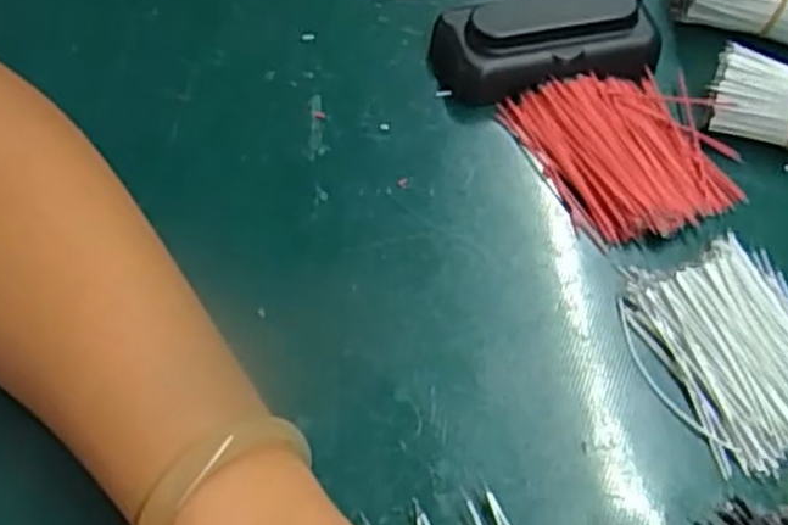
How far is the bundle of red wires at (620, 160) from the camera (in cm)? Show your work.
Endpoints: (558, 80), (671, 236)
Physical size ≈ 8.8 cm
Size in pixels = √((671 − 558)² + (236 − 80)²) = 193 px
Focal length ≈ 860 px
Distance = focal length × physical size / size in pixels = 860 × 8.8 / 193 = 39.2 cm
